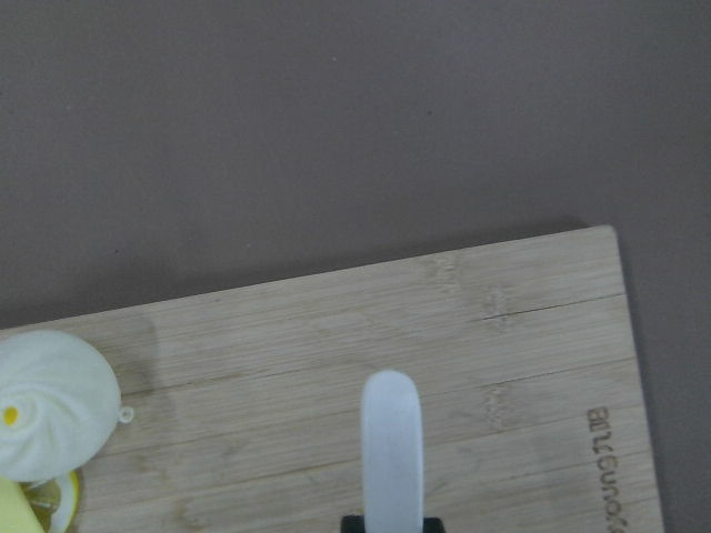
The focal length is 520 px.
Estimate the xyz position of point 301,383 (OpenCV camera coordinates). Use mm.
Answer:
(-24, 51, 233)

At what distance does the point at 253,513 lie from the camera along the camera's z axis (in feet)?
0.753

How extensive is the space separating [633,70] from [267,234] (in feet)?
0.671

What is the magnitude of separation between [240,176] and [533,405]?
176 millimetres

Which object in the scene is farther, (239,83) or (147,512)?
(239,83)

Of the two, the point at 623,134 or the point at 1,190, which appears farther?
the point at 623,134

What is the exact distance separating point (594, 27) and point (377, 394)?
9.02 inches

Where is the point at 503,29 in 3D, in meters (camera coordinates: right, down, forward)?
(0.074, -0.121, 0.260)

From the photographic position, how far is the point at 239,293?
0.765 ft

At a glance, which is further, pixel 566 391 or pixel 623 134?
pixel 623 134

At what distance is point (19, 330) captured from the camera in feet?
0.751

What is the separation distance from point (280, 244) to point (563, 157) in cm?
14.9

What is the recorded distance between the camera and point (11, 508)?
0.214 m

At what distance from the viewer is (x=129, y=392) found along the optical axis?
0.748 ft

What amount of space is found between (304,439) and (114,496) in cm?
8.6

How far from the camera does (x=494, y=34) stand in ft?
0.851

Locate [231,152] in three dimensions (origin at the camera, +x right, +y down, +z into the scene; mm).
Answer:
(-60, -57, 250)

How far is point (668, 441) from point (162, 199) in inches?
10.93

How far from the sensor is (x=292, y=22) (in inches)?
9.96

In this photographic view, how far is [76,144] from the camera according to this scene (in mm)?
245

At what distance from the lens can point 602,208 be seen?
26.1cm
